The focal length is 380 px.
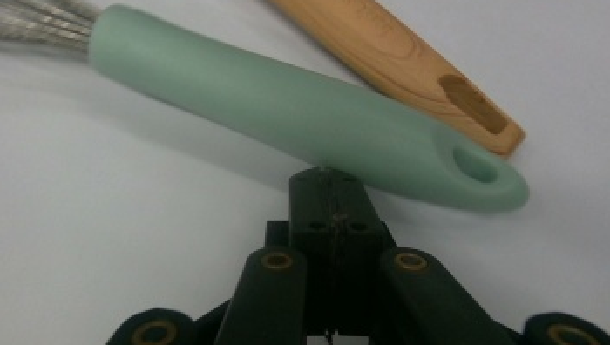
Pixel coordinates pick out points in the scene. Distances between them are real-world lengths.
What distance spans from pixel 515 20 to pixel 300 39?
10.0 centimetres

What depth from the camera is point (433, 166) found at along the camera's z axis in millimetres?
109

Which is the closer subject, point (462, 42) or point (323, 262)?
point (323, 262)

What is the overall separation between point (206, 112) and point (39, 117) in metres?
0.077

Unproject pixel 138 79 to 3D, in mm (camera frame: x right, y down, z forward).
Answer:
(-61, -34, 136)

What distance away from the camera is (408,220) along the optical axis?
145mm

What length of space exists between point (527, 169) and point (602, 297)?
54 mm

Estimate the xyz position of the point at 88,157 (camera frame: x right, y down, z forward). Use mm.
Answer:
(-88, -6, 148)

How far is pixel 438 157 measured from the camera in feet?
0.354

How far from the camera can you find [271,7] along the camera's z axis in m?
0.172

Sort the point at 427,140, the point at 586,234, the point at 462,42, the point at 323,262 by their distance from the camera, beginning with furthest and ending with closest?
the point at 462,42
the point at 586,234
the point at 427,140
the point at 323,262

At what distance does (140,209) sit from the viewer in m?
0.143

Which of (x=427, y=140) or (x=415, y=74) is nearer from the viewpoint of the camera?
(x=427, y=140)

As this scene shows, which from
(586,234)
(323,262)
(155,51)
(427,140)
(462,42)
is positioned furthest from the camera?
(462,42)

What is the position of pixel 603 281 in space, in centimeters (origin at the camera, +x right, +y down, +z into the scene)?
(11.4, 4.2, 14.9)

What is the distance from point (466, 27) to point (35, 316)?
0.214m

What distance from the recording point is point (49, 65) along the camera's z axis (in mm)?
159

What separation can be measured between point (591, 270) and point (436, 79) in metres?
0.095

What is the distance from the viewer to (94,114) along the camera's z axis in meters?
0.154

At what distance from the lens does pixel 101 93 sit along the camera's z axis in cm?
15.6

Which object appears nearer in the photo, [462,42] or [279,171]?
[279,171]

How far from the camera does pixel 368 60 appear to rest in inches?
6.02
